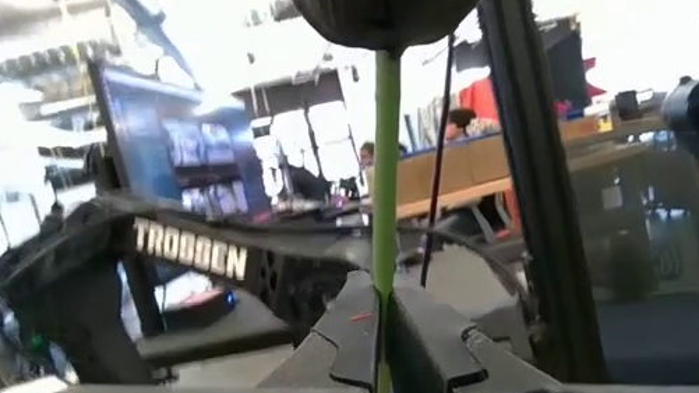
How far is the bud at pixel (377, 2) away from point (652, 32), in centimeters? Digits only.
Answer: 448.9
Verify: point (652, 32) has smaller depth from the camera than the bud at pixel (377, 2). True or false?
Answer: false
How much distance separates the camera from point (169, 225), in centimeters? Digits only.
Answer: 30.7
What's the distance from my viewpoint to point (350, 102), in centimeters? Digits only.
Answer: 434.0
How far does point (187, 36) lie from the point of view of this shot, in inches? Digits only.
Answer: 155.5
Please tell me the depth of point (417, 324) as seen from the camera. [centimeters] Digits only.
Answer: 7.7
